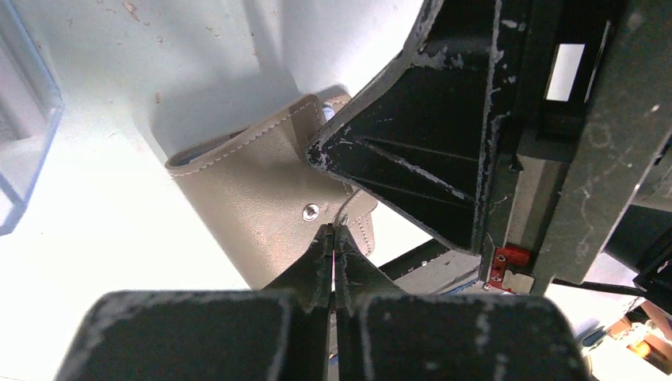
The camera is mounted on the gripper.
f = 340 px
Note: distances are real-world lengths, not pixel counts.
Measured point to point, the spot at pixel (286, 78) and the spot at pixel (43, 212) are 11 cm apart.
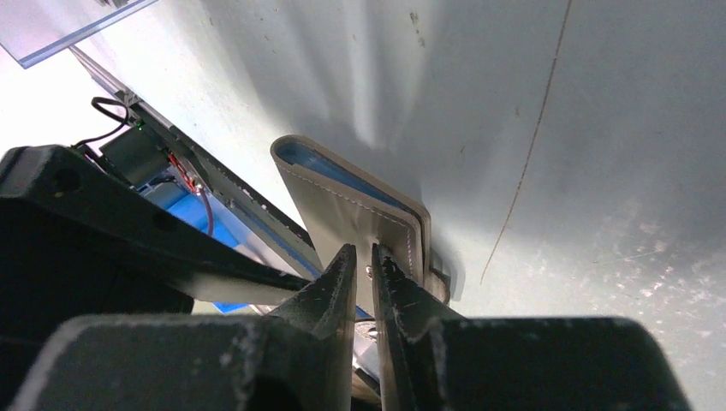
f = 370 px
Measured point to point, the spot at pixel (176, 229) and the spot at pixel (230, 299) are 4 cm apart.
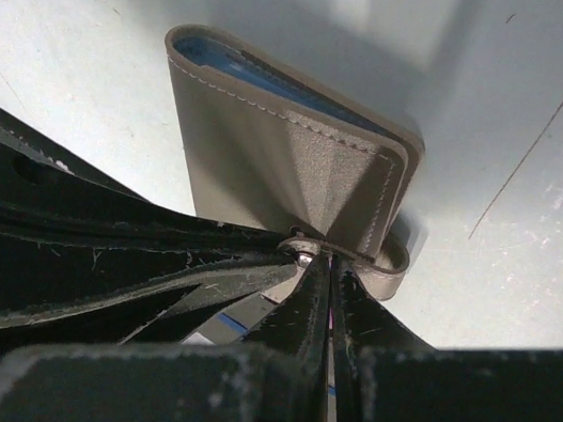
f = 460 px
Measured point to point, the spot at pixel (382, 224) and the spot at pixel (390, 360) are 10 cm apart.
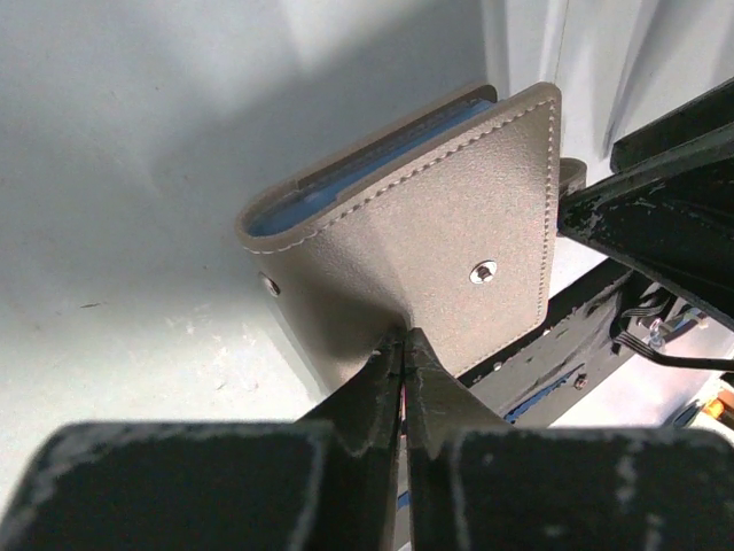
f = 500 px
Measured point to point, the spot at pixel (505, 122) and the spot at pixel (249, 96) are 5 cm apart.
